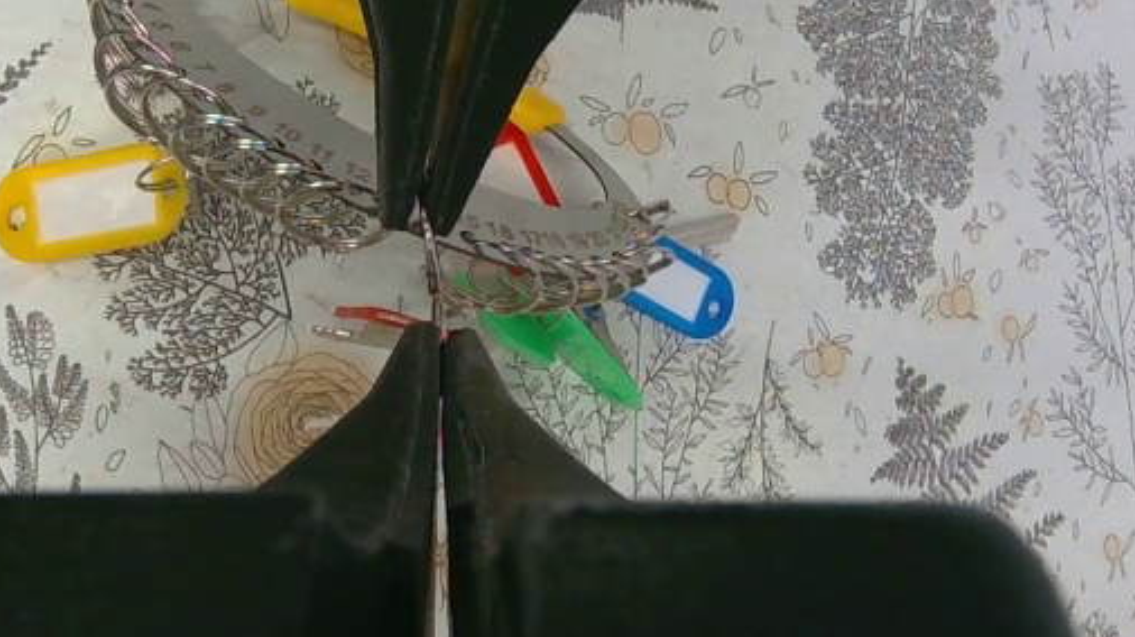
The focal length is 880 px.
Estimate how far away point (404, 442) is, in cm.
9.4
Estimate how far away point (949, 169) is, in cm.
29.8
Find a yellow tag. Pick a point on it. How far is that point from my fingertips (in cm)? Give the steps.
Where the fingertips would meet: at (443, 351), depth ~ 14.9 cm
Yellow tag: at (84, 207), depth ~ 19.1 cm
Forward = object depth - fingertip depth = 19.1 - 14.9 = 4.2 cm
Right of the fingertips ~ -7.8 cm
Down from the fingertips ~ -2.6 cm
Distance = sqrt(forward**2 + right**2 + down**2) = sqrt(4.2**2 + (-7.8)**2 + (-2.6)**2) = 9.2 cm
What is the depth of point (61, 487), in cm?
19.8
